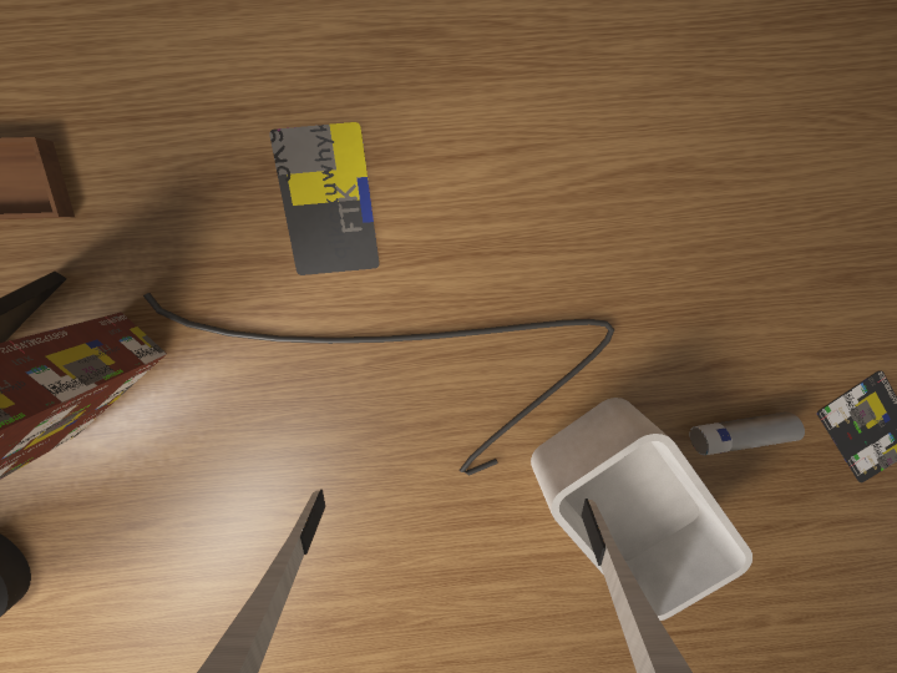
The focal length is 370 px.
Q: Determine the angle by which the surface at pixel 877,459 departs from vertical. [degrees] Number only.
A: 90
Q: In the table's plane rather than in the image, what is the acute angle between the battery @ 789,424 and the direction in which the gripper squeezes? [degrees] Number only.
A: 10
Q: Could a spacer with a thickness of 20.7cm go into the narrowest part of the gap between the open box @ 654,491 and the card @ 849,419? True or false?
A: false
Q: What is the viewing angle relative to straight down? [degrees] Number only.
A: 16
